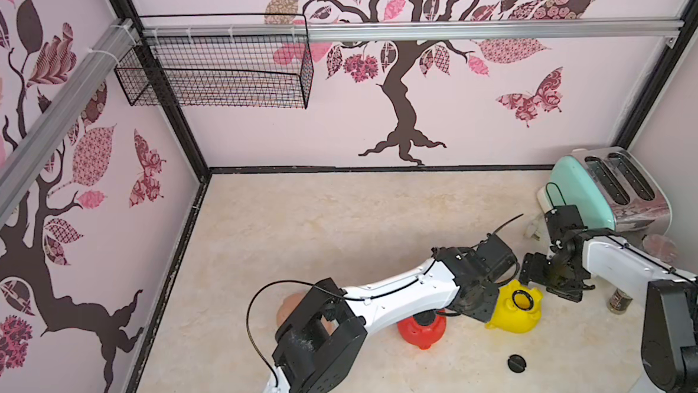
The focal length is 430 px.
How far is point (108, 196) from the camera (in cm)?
85.6
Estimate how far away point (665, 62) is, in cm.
99.9
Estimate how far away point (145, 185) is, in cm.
99.6
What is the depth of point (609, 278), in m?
0.636
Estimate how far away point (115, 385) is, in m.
0.864
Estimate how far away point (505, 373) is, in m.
0.869
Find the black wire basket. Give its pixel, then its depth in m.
(176, 62), 0.967 m
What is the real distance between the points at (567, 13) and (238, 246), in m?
0.944
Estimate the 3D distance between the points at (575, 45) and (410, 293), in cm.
77.0
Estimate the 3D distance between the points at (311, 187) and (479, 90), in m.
0.527
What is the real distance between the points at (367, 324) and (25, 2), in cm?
72.2
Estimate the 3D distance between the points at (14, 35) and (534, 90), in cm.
105.1
